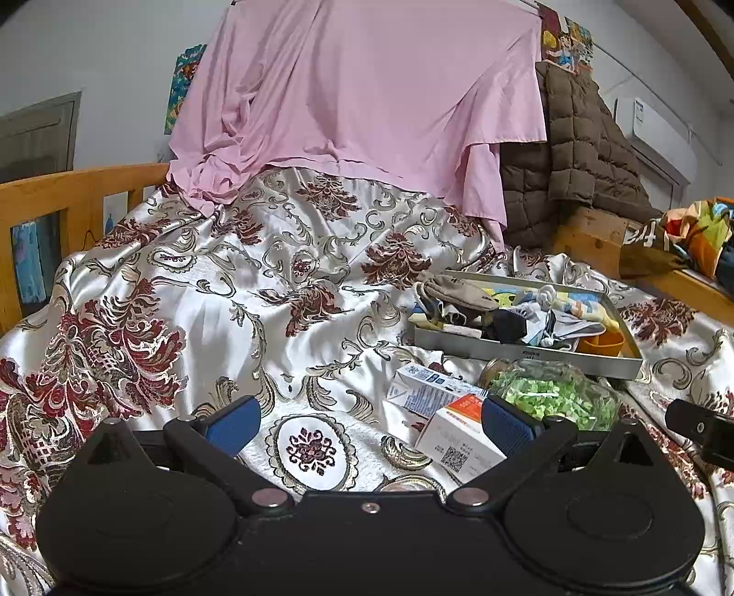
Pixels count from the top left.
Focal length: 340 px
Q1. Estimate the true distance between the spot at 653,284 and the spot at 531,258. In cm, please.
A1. 35.2 cm

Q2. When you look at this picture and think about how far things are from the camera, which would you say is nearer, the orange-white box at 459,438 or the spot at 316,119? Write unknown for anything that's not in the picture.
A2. The orange-white box at 459,438

